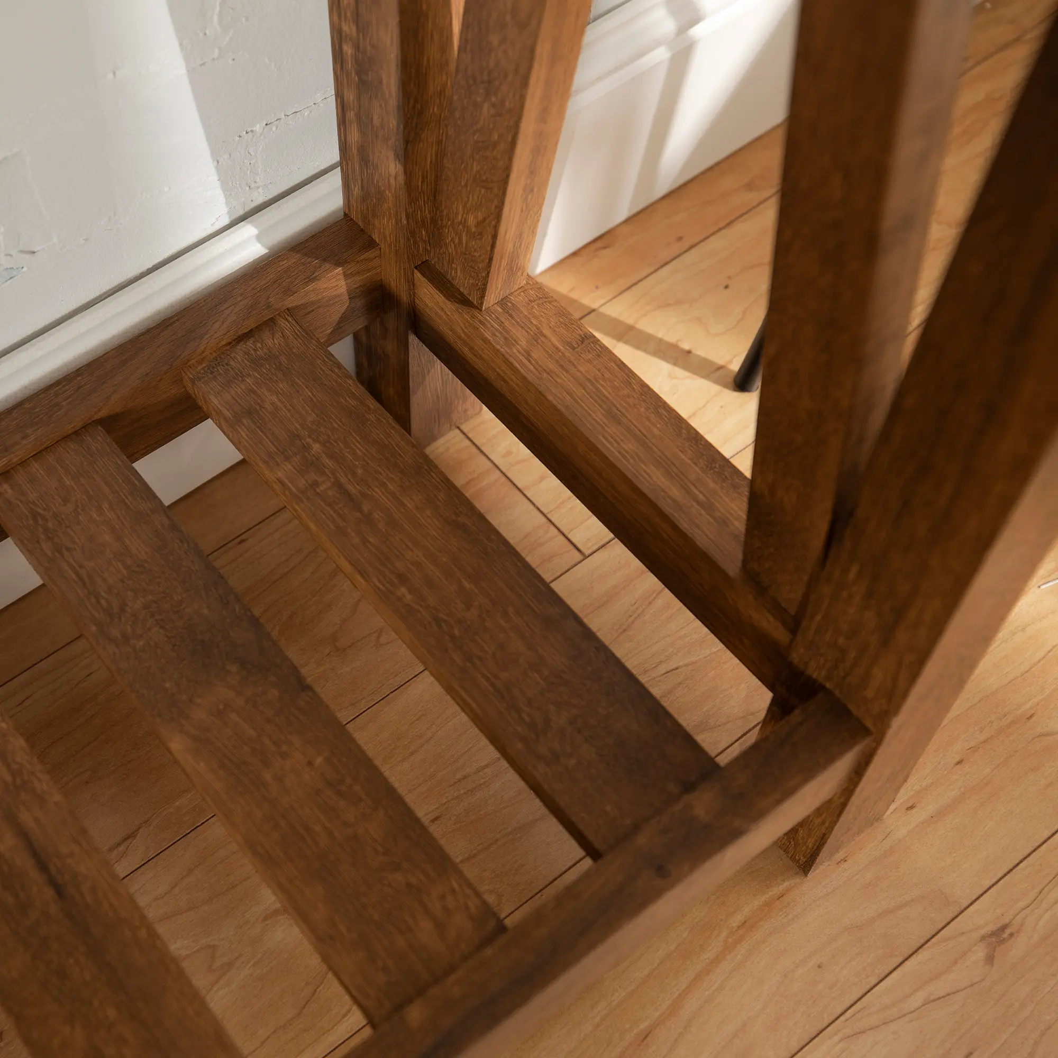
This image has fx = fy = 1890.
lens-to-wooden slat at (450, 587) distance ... 928 millimeters
